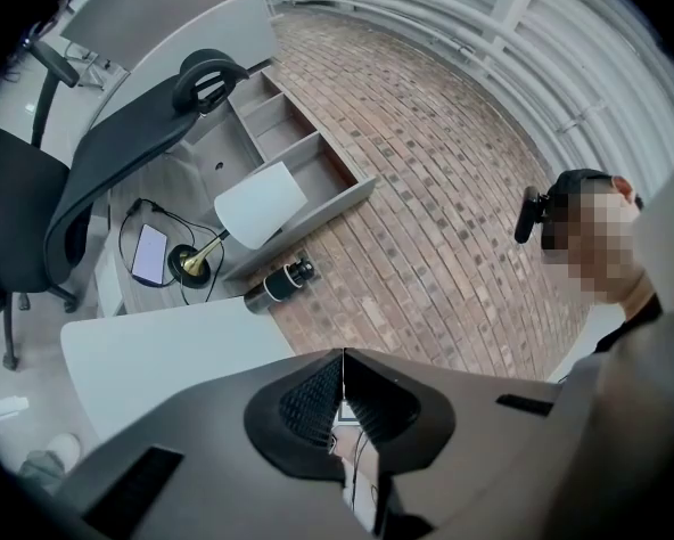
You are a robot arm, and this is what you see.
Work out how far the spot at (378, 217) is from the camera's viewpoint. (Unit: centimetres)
61.4 cm
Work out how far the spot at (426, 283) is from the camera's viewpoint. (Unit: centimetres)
58.8 cm
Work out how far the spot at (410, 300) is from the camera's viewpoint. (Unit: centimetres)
59.3 cm
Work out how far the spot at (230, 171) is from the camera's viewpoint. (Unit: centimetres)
64.2 cm
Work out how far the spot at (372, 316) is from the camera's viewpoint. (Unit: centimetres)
60.6 cm
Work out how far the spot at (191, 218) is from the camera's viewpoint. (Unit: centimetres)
49.2 cm
